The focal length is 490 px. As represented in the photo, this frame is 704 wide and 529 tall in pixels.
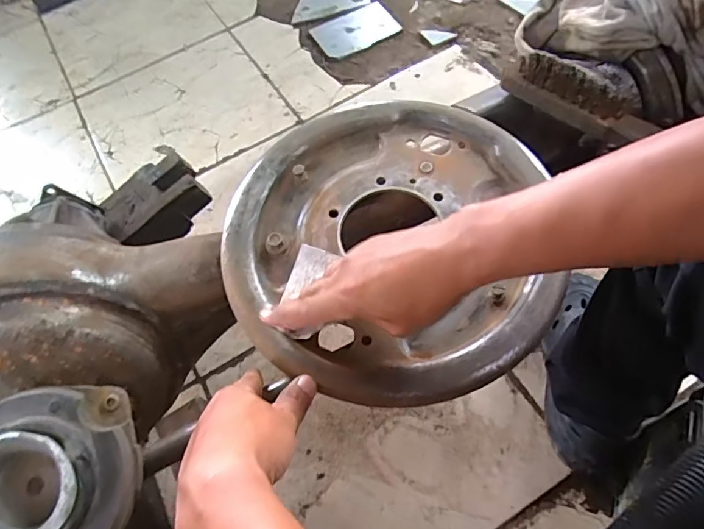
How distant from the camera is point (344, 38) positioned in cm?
108.0

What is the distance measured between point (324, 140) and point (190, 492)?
0.338m

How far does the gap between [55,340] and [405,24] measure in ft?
3.290

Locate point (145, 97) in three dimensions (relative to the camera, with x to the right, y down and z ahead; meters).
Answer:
(-0.442, -0.358, 1.039)

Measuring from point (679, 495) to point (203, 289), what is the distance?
1.528 feet

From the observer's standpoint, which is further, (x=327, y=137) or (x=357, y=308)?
(x=327, y=137)

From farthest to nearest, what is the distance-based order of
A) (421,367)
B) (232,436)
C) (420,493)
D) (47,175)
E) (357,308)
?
(47,175), (420,493), (421,367), (357,308), (232,436)

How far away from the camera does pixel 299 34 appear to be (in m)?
1.108

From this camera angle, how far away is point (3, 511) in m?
0.325

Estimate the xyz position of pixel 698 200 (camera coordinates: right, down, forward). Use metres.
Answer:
(0.185, -0.034, 0.259)

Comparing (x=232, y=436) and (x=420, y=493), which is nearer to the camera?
(x=232, y=436)

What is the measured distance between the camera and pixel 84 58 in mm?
1103

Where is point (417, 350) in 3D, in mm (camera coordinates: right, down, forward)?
(53, 69, 389)

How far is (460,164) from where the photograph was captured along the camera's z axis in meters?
0.461

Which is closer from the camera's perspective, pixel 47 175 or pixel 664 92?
pixel 664 92

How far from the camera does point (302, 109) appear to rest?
1.002 meters

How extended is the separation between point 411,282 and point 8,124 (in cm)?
110.1

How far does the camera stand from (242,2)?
116.6 centimetres

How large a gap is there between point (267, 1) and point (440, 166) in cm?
93.3

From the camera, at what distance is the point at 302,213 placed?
458 millimetres

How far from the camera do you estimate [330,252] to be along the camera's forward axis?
432 millimetres

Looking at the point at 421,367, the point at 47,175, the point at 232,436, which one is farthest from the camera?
the point at 47,175

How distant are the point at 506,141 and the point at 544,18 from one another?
0.209 metres
